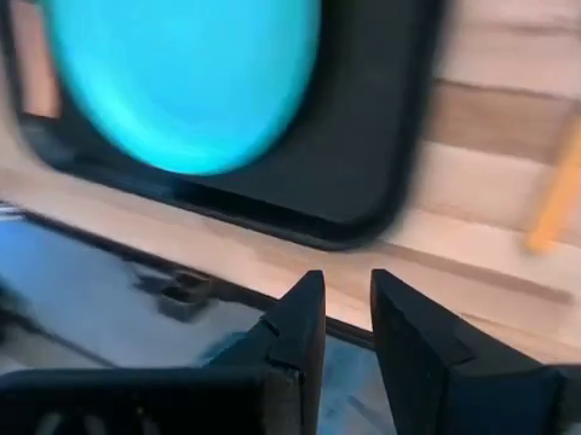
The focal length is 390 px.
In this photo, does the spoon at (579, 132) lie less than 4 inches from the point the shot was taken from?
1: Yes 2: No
2
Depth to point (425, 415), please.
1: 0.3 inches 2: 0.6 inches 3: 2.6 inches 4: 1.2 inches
3
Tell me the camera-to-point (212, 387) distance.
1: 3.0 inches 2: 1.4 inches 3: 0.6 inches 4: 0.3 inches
2
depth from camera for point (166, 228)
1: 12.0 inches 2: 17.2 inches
2
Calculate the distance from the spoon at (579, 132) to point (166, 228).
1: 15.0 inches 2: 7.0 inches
1
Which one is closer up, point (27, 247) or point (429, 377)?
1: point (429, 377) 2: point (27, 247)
1
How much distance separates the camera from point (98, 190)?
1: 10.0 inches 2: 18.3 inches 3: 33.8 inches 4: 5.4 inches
2
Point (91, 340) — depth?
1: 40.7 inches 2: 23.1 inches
2
